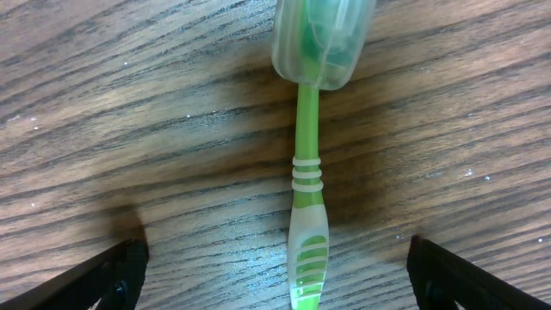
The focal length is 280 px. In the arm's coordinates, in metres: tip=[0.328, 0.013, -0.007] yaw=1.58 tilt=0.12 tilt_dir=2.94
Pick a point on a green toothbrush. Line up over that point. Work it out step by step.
Green toothbrush: at (331, 41)
Going straight down, the gripper lands at: (272, 251)
Offset right in the image: about 0.013 m
Offset up in the image: about 0.067 m
Image right, in the arm's axes = (cos(yaw), sin(yaw)) = (cos(1.58), sin(1.58)) = (-0.009, 1.000)
Image up, in the arm's axes = (-sin(yaw), cos(yaw)) = (-1.000, -0.009)
Move = offset right * image right + offset up * image up = 0.013 * (-0.009, 1.000) + 0.067 * (-1.000, -0.009) = (-0.067, 0.012) m
Goal = tip + move = (0.328, 0.013) + (-0.067, 0.012) = (0.261, 0.025) m
Distance to move = sqrt((-0.067)^2 + 0.012^2) = 0.068 m
Already lined up (within 0.02 m)? 0.068 >= 0.02, so no
